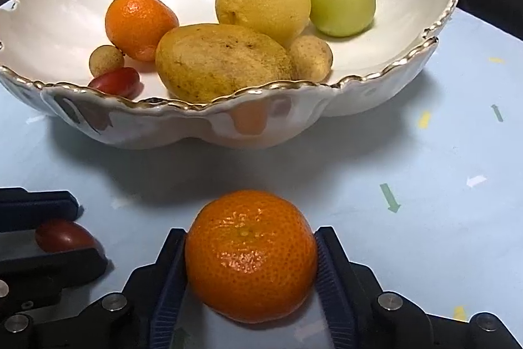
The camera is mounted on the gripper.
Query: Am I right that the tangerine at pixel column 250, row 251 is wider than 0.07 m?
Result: no
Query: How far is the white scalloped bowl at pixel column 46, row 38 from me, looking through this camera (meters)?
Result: I'd say 0.189 m.
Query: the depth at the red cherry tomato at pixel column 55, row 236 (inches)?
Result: About 4.7 in.
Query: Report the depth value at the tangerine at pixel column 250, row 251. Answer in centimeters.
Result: The tangerine at pixel column 250, row 251 sits about 9.6 cm away.
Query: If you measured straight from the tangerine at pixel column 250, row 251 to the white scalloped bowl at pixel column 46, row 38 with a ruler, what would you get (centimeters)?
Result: Around 19.3 cm.
